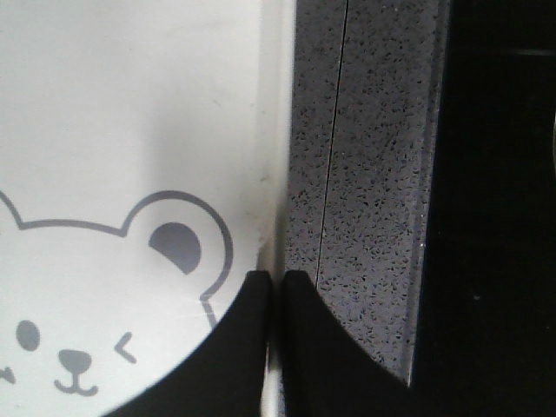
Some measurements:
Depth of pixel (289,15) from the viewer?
About 13.5 cm.
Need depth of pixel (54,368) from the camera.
About 14.9 cm.
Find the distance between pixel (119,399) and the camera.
About 14.6 cm.
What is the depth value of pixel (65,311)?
About 14.9 cm.
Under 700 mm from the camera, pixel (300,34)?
Yes.
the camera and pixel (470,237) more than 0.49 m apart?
No.
